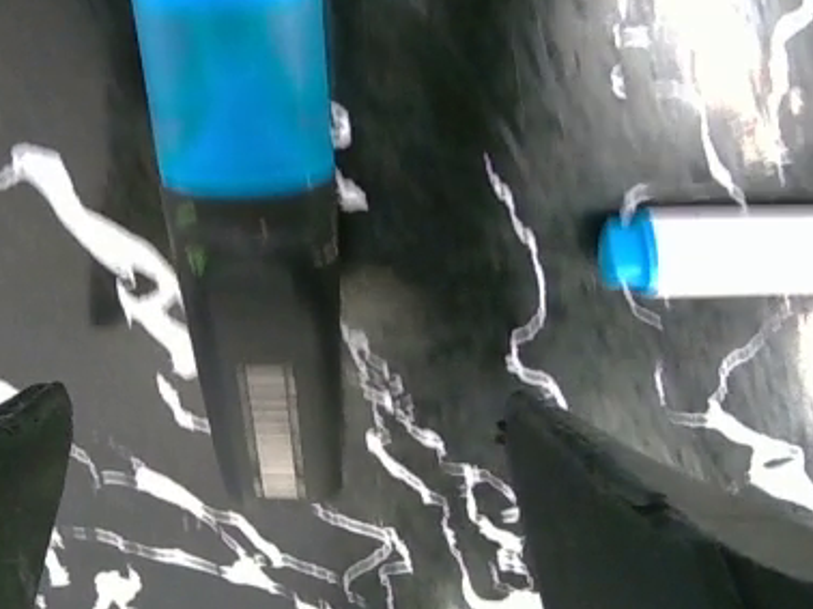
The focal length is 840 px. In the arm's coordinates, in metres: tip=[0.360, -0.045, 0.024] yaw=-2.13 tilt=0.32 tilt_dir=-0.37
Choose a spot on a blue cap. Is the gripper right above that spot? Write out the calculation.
Blue cap: pixel (629, 263)
Going straight down, the gripper lands at: (289, 404)
Gap right in the picture ≈ 0.054 m
Gap up in the picture ≈ 0.029 m
Picture right, in the arm's axes = (cos(yaw), sin(yaw)) = (cos(-2.13), sin(-2.13)) = (-0.531, -0.848)
Picture up, in the arm's axes = (-sin(yaw), cos(yaw)) = (0.848, -0.531)
Move = gap right × picture right + gap up × picture up = 0.054 × (-0.531, -0.848) + 0.029 × (0.848, -0.531) = (-0.004, -0.061) m
New position = tip + move = (0.360, -0.045) + (-0.004, -0.061) = (0.356, -0.106) m
Length of the move = √((-0.004)² + (-0.061)²) = 0.061 m
Lined up (within 0.02 m)? 0.061 ≥ 0.02, so no
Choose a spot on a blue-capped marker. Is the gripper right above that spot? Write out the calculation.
Blue-capped marker: pixel (226, 9)
Going straight down, the gripper lands at: (289, 404)
Gap right in the picture ≈ -0.009 m
Gap up in the picture ≈ 0.069 m
Picture right, in the arm's axes = (cos(yaw), sin(yaw)) = (cos(-2.13), sin(-2.13)) = (-0.531, -0.848)
Picture up, in the arm's axes = (-sin(yaw), cos(yaw)) = (0.848, -0.531)
Move = gap right × picture right + gap up × picture up = -0.009 × (-0.531, -0.848) + 0.069 × (0.848, -0.531) = (0.063, -0.029) m
New position = tip + move = (0.360, -0.045) + (0.063, -0.029) = (0.423, -0.074) m
Length of the move = √(0.063² + (-0.029)²) = 0.069 m
Lined up (within 0.02 m)? 0.069 ≥ 0.02, so no
